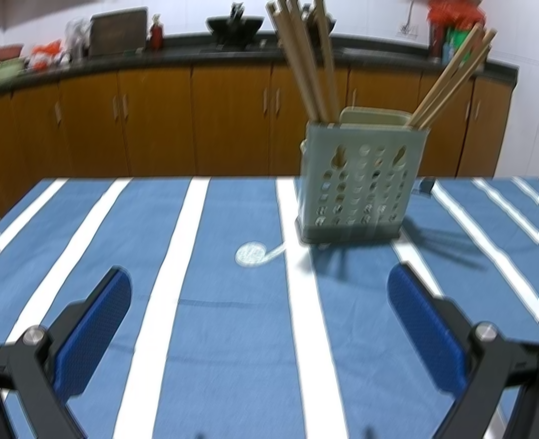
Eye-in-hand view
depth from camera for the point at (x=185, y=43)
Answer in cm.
167 cm
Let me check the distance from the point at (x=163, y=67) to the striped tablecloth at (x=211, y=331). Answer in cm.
137 cm
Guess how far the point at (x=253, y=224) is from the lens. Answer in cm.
39 cm
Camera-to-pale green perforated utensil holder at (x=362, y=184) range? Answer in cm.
32 cm
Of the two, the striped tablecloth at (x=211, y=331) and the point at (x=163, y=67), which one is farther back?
the point at (x=163, y=67)
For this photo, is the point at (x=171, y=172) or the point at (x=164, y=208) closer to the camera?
the point at (x=164, y=208)
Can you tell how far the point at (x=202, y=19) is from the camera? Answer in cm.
161 cm
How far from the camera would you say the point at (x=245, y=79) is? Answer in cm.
133 cm
